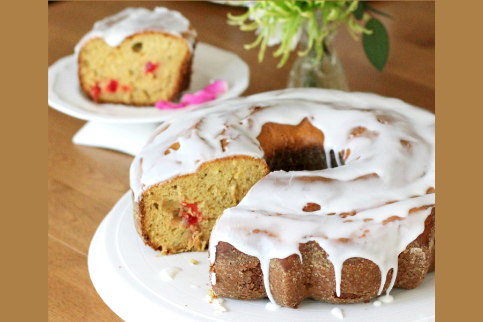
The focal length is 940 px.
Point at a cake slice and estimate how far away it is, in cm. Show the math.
Location: (136, 57)
Opposite edges: (78, 74), (195, 41)
Apparent size = √((195 - 78)² + (74 - 41)²) = 122 px
True size ≈ 11.7 cm
Distance from the camera = focal length × true size / apparent size = 940 × 11.7 / 122 = 90.1 cm
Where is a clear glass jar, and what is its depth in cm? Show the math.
Location: (318, 68)
Opposite edges: (295, 60), (345, 76)
Apparent size = √((345 - 295)² + (76 - 60)²) = 52 px
True size ≈ 4.9 cm
Distance from the camera = focal length × true size / apparent size = 940 × 4.9 / 52 = 88.6 cm
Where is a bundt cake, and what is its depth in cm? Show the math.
Location: (304, 196)
Opposite edges: (130, 183), (433, 200)
Apparent size = √((433 - 130)² + (200 - 183)²) = 303 px
True size ≈ 22.1 cm
Distance from the camera = focal length × true size / apparent size = 940 × 22.1 / 303 = 68.6 cm
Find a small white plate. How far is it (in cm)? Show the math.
Location: (124, 113)
Opposite edges: (49, 102), (248, 73)
Apparent size = √((248 - 49)² + (102 - 73)²) = 201 px
True size ≈ 19.7 cm
Distance from the camera = focal length × true size / apparent size = 940 × 19.7 / 201 = 92.1 cm
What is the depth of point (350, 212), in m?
0.654
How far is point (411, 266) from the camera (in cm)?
65.8
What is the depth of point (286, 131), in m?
0.742
